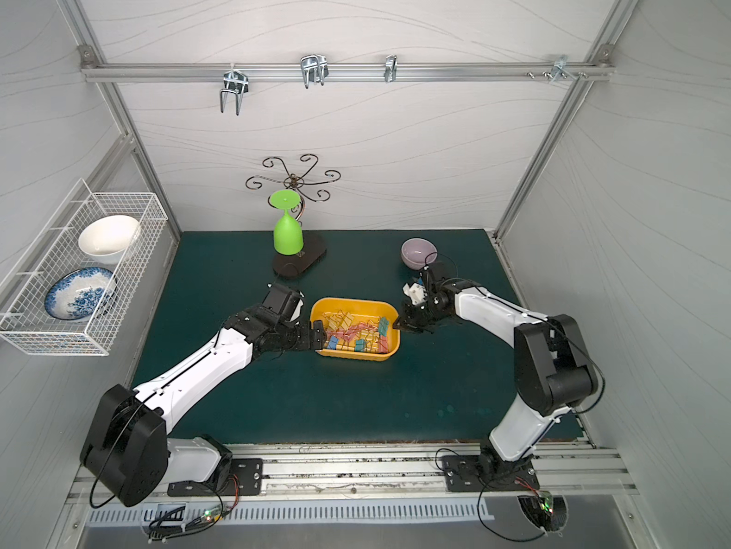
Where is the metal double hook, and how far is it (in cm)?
(236, 83), 80.2 cm
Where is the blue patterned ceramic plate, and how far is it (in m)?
(85, 292), 0.666 m
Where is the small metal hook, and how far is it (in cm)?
(390, 74), 80.0 cm
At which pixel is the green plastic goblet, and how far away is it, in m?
(288, 232), 0.914 m
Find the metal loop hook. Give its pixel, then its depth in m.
(315, 68), 0.783 m
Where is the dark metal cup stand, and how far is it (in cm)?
(315, 248), 118.3 cm
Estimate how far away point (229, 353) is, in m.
0.537
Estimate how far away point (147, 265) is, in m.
0.732
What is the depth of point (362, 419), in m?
0.830
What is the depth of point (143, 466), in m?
0.403
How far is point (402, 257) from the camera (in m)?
1.110
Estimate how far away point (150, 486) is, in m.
0.434
